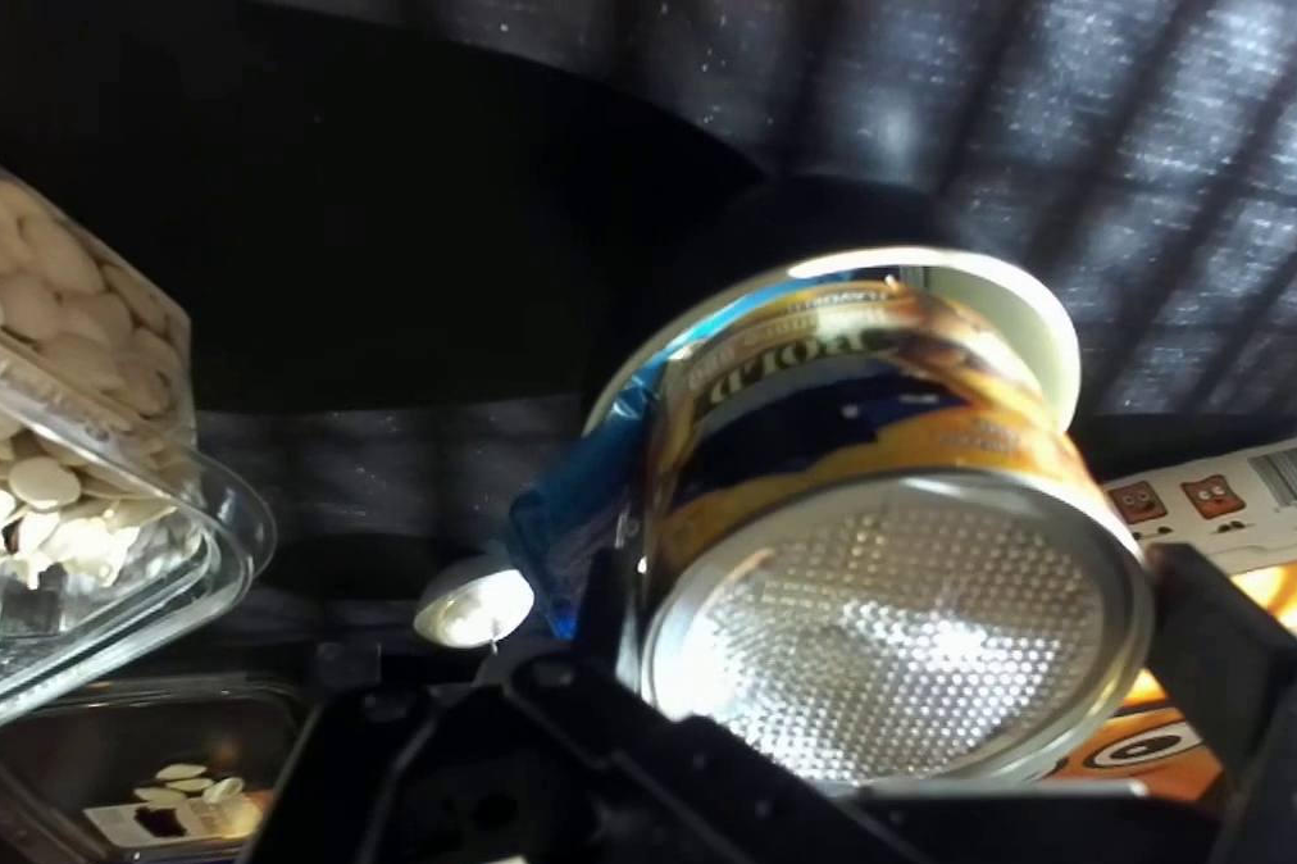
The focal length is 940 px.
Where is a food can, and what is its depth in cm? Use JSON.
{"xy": [893, 562], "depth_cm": 14.5}
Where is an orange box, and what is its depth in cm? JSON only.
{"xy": [1292, 514], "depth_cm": 34.0}
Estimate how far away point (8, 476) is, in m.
0.185
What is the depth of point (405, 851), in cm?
9.4
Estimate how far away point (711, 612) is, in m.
0.146
